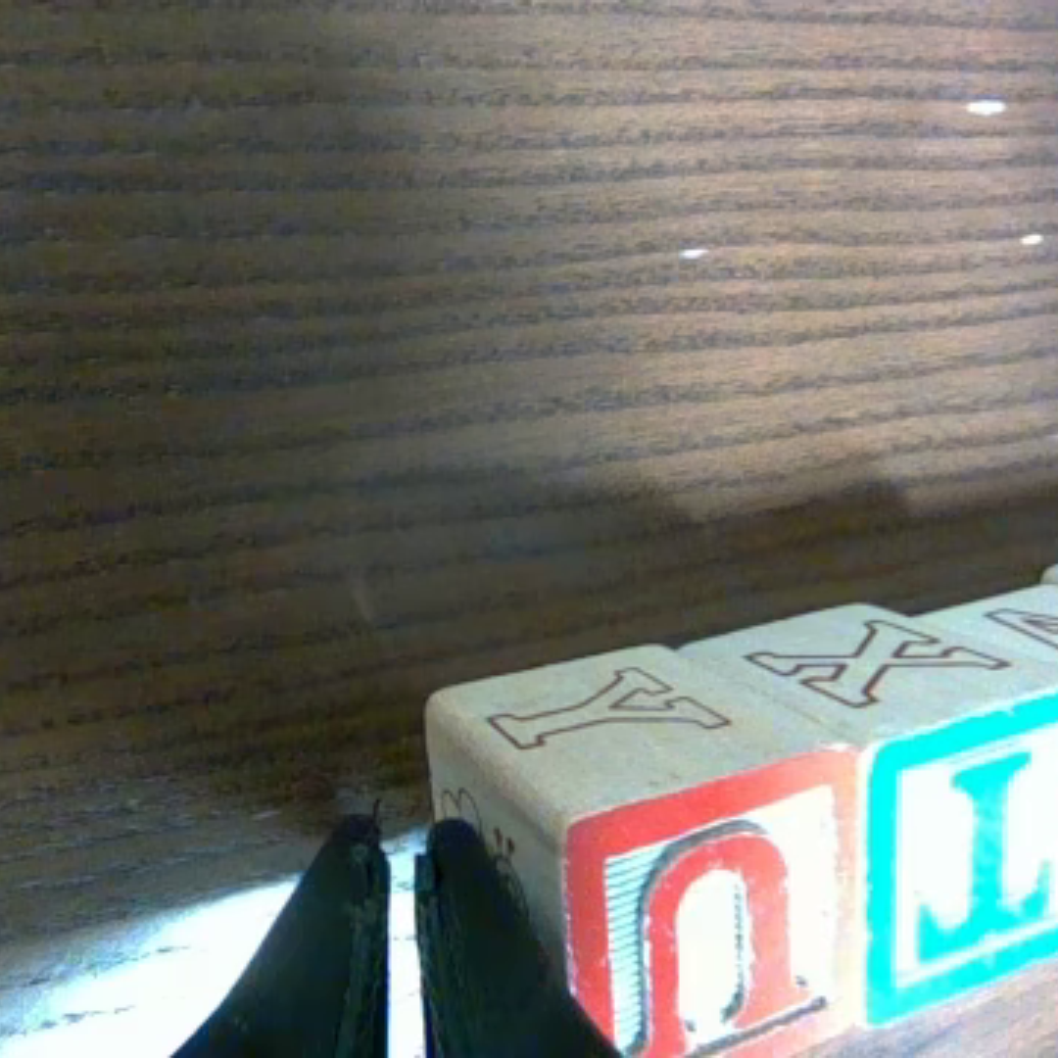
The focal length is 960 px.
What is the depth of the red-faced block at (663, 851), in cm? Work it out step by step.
Real size ≈ 3.1 cm
Edge pixels: (495, 856), (853, 847)
Size in pixels = sqrt((853 - 495)^2 + (856 - 847)^2) = 358 px
Distance = focal length * real size / size in pixels = 960 * 3.1 / 358 = 8.3 cm
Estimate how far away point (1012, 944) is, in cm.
9.3
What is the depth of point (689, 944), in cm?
7.9
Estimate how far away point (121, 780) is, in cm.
9.1
